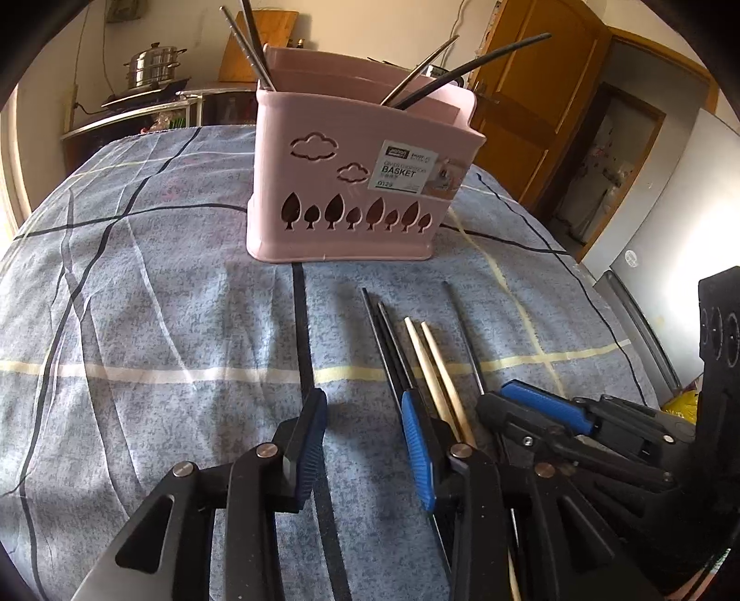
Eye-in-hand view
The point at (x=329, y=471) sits 0.108 m from the camera.
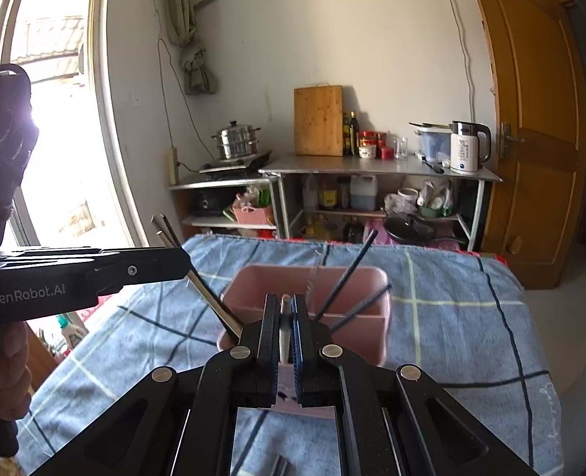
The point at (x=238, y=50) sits 1.350 m from the camera.
